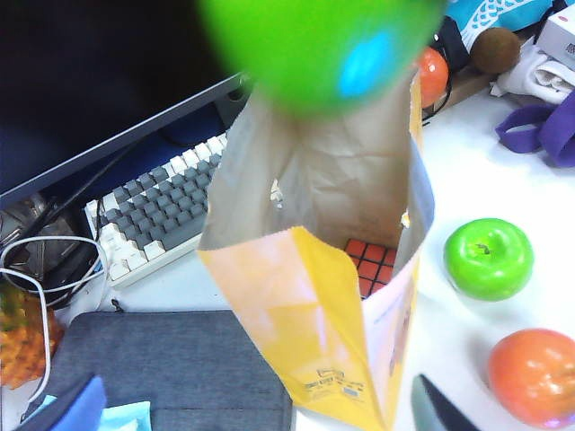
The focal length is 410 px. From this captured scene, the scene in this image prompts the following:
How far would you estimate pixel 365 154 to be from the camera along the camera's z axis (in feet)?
0.936

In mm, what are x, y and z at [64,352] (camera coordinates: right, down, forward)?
(-260, 153, 461)

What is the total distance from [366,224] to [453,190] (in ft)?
0.631

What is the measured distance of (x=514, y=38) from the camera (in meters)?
0.507

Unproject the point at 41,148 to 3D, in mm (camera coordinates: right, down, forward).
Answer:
(-237, -64, 384)

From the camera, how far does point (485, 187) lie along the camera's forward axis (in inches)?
19.45

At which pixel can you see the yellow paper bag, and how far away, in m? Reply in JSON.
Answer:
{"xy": [315, 314], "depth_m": 0.216}

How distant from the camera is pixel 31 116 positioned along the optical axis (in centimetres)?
36.1

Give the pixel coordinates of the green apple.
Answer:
(315,45)

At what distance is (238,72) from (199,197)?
0.175 meters

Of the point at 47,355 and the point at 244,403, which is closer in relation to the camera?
the point at 244,403

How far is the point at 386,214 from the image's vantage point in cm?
34.0

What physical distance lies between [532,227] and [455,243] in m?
0.120

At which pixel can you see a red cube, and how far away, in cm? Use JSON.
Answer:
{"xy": [373, 264], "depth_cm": 40.4}

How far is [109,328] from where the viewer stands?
468 mm

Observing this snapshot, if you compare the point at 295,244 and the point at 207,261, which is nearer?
the point at 295,244

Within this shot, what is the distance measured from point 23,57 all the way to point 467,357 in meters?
0.467

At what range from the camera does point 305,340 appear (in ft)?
0.808

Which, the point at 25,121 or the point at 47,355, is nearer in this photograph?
the point at 25,121

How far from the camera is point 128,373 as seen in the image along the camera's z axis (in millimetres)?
431
